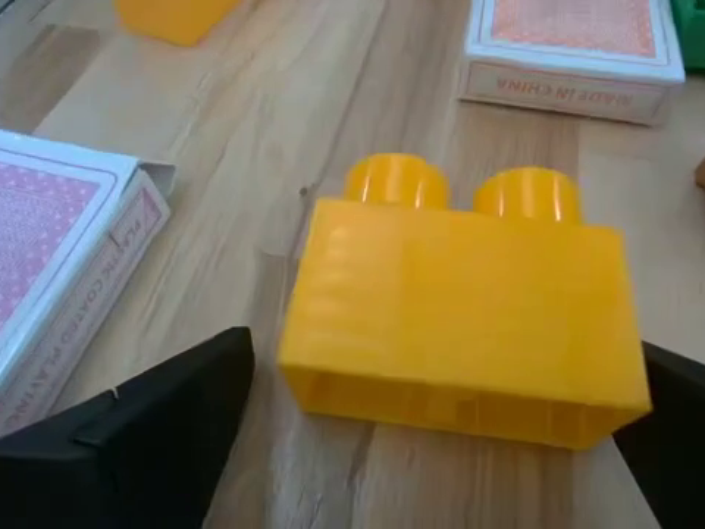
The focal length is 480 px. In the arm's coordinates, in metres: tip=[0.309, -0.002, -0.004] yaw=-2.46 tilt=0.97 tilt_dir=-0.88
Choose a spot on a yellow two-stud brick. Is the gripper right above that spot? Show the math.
Yellow two-stud brick: at (467, 318)
Spot straight below the gripper: (426, 352)
Offset right in the picture ≈ 0.006 m
Offset up in the picture ≈ -0.007 m, ignoring height (the point only appears above the landing spot because of the viewpoint)
Picture right, in the arm's axes = (cos(yaw), sin(yaw)) = (cos(-2.46), sin(-2.46)) = (-0.777, -0.630)
Picture up, in the arm's axes = (-sin(yaw), cos(yaw)) = (0.630, -0.777)
Move = offset right · picture right + offset up · picture up = 0.006 · (-0.777, -0.630) + (-0.007) · (0.630, -0.777) = (-0.009, 0.002) m
Target = tip + move = (0.309, -0.002) + (-0.009, 0.002) = (0.300, 0.000) m
Length of the move = √((-0.009)² + 0.002²) = 0.009 m
Lined up (within 0.02 m)? 0.009 < 0.02, so yes
